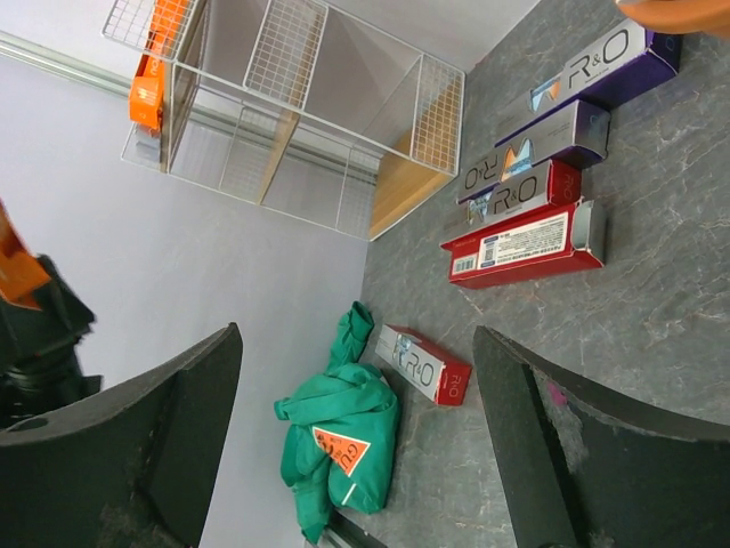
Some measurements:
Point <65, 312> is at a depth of 361 mm.
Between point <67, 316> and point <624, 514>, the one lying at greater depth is point <67, 316>.
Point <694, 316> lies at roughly 305 mm from the camera.
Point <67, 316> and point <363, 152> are 712 mm apart.
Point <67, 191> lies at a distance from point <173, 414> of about 886 mm.
